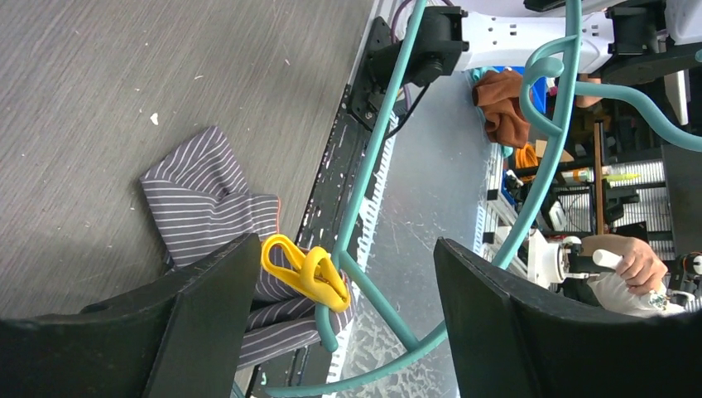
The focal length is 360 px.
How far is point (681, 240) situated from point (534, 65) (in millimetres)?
3755

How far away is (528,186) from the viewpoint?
3.796m

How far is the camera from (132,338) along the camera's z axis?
62 mm

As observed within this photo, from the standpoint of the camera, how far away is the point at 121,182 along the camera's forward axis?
295 millimetres

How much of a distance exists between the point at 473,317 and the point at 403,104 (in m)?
0.560

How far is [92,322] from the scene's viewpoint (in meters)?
0.054

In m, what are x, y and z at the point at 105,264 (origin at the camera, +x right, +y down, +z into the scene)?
(-0.195, 0.050, 0.282)

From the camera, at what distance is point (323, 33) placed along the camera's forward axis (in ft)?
1.628

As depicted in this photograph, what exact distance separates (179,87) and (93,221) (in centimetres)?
14.3

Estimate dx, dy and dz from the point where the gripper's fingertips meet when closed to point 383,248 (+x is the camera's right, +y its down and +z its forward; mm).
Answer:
(53, 54, 400)

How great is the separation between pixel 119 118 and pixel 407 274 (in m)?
0.452

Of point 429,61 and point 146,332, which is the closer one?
point 146,332

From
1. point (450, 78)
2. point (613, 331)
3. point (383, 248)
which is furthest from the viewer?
point (450, 78)

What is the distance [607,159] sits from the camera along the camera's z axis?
2.800 meters

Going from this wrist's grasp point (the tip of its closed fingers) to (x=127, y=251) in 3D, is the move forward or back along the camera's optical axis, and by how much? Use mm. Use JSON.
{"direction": "forward", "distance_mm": 145}

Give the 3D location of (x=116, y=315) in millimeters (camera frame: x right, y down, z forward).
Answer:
(-43, 21, 65)

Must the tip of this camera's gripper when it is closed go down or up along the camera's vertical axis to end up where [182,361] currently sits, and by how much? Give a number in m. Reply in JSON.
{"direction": "down", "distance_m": 0.019}

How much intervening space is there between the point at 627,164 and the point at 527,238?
3108mm

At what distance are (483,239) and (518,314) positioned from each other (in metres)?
0.809

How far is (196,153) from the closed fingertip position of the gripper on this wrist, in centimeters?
23.4

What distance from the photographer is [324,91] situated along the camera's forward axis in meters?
0.487

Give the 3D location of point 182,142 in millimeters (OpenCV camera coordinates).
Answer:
(-159, -56, 336)

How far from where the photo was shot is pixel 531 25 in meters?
0.462

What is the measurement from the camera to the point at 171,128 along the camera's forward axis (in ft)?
1.085

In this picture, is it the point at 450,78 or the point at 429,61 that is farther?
the point at 450,78

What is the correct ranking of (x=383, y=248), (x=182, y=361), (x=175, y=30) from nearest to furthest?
1. (x=182, y=361)
2. (x=175, y=30)
3. (x=383, y=248)

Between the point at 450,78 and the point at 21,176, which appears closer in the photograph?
the point at 21,176
